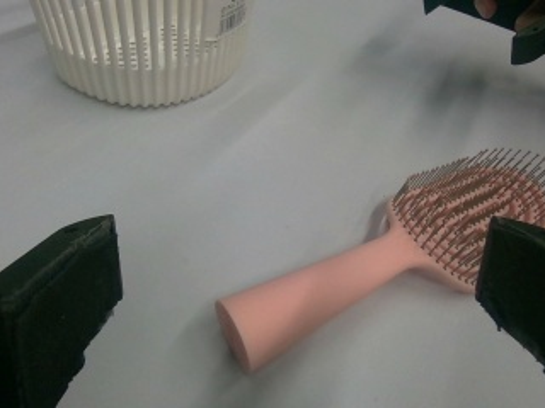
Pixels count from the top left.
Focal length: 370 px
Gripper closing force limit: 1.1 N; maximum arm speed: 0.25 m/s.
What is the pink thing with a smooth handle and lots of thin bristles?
A hairbrush
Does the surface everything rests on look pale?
Yes, the surface is a pale whitish grey.
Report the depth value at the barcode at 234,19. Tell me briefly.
Close to 9.4 inches.
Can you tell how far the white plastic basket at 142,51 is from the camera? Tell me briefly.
Looks like 8.4 inches.
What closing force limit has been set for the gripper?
1.1 N
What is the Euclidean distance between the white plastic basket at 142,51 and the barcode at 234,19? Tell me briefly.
Estimated: 2.6 inches.
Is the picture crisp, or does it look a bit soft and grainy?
It looks a bit soft and grainy, with rather muted light.
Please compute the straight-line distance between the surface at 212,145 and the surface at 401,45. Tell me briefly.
Estimated: 10.5 inches.
